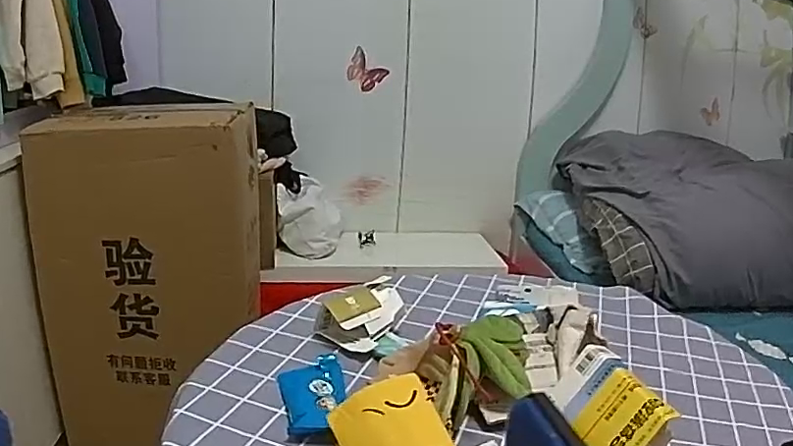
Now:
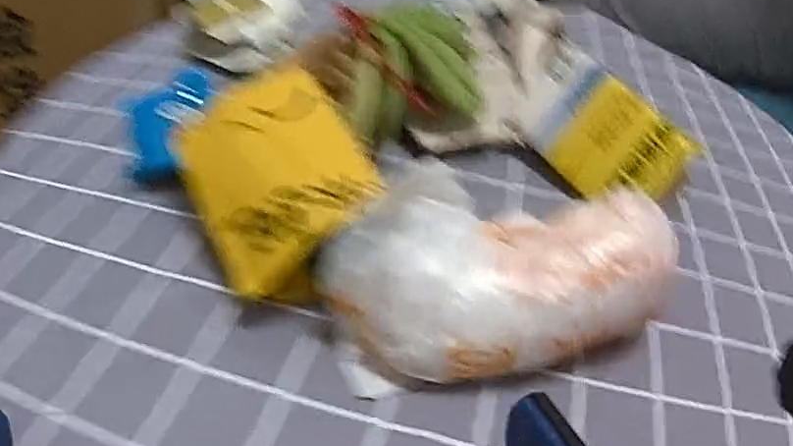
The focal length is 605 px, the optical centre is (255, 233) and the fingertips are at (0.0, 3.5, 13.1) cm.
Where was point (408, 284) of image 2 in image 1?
out of view
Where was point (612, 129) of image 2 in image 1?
[615, 406]
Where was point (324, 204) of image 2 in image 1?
out of view
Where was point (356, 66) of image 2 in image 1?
[446, 366]
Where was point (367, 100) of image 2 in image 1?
[451, 390]
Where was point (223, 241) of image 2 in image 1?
out of view
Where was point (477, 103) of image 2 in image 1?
[523, 389]
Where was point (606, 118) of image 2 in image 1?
[611, 398]
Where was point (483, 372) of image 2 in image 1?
out of view
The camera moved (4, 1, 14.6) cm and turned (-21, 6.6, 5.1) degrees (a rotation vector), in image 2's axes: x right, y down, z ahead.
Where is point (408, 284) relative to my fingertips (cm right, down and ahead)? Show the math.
Same point in image 1: out of view, so can't triangulate
Depth ≈ 19.0 cm
Right of the camera = (x − centre x) × depth / focal length = (408 − 255) × 19.0 / 605 = 4.8 cm
Down from the camera = (y − centre y) × depth / focal length = (284 − 233) × 19.0 / 605 = 1.6 cm
Offset = (right, down, depth) − fingertips = (4.8, 1.6, 19.0) − (0.0, 3.5, 13.1) = (4.8, -1.9, 5.9) cm
Between the fingers? no
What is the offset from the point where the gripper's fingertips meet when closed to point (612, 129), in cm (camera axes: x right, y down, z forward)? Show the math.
Same point in image 1: (615, 406)
Lens distortion: too large to triangulate
Depth ≈ 25.9 cm
Right of the camera ≈ 17.7 cm
Down from the camera ≈ -5.2 cm
Offset = (right, down, depth) − fingertips = (17.7, -5.2, 25.9) − (0.0, 3.5, 13.1) = (17.7, -8.7, 12.8) cm
Between the fingers? no
